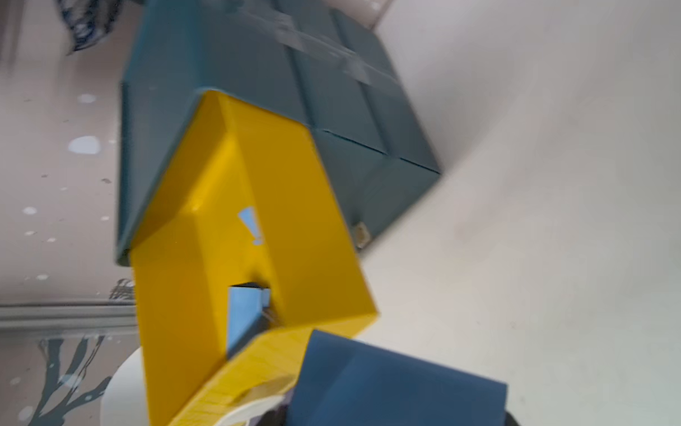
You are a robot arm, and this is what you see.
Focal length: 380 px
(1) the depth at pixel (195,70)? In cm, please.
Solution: 22.8 centimetres, roughly.
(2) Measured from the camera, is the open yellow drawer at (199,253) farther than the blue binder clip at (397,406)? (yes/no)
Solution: yes
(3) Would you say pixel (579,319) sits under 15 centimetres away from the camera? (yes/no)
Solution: no
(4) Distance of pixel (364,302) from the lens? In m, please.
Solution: About 0.197 metres.
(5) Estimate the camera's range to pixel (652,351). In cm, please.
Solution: Roughly 21.1 centimetres from the viewpoint.
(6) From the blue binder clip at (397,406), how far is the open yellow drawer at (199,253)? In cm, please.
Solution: It's about 31.4 centimetres.
